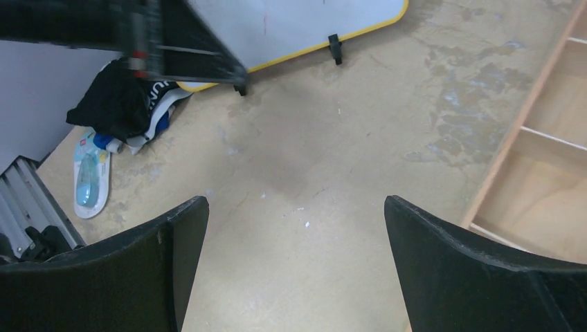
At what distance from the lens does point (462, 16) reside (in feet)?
1.315

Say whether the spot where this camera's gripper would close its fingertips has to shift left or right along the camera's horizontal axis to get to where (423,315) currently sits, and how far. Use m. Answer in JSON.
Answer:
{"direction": "right", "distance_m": 0.045}

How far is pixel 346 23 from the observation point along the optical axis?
409 mm

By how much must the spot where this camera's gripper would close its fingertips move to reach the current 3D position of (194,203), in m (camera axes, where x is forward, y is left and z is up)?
(-0.019, 0.044, 0.001)

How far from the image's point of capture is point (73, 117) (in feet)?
1.623

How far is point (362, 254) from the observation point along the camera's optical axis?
33.6 cm

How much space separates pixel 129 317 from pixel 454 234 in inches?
3.86

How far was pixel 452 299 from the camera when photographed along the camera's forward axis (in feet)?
0.277

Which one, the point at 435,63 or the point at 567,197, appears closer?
the point at 567,197

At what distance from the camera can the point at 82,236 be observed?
18.24 inches

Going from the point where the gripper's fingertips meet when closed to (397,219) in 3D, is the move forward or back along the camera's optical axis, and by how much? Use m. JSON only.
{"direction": "back", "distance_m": 0.020}

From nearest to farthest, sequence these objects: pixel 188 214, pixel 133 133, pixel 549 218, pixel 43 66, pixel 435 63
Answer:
pixel 188 214
pixel 549 218
pixel 435 63
pixel 133 133
pixel 43 66

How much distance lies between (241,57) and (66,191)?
376mm

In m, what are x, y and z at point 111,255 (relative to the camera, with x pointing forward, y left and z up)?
(0.076, 0.048, -0.022)

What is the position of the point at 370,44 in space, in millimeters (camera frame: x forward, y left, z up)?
(428, -102, 181)

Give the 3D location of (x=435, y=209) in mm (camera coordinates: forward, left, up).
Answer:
(329, -149, -42)

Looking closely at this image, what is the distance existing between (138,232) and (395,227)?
3.99 inches

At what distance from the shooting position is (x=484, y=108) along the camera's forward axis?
0.351 m

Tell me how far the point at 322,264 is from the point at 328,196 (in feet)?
0.266

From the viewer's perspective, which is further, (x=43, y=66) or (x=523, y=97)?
(x=43, y=66)

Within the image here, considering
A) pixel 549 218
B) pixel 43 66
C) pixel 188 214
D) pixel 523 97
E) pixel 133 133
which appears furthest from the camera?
pixel 43 66

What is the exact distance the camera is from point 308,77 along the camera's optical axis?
439mm

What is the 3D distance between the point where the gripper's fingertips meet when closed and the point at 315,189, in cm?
22.9

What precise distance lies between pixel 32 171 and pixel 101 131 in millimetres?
217

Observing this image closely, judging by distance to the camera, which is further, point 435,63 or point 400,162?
point 435,63

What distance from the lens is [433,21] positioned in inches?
16.20
